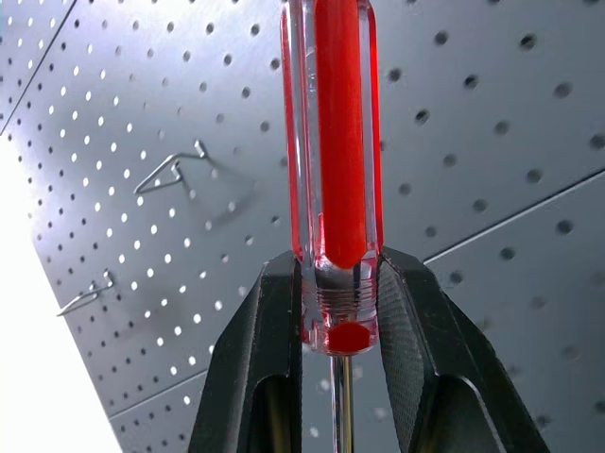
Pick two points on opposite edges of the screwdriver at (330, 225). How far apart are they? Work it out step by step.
Real size ≈ 2.3 cm
Endpoints: (292, 227), (382, 223)
Size in the image = √((382 − 292)² + (227 − 223)²) = 90 px
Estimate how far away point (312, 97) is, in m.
0.084
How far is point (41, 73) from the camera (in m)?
0.327
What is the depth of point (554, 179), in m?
0.159
